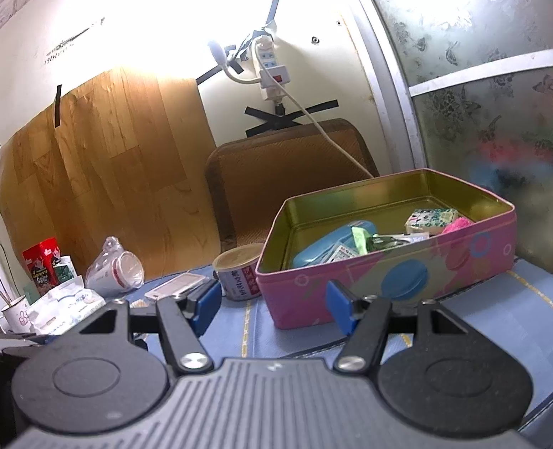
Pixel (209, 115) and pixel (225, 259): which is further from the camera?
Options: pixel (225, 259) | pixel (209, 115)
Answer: pixel (209, 115)
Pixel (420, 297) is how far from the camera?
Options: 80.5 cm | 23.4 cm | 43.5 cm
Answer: 23.4 cm
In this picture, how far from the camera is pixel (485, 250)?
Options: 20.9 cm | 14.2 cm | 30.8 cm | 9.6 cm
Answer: 20.9 cm
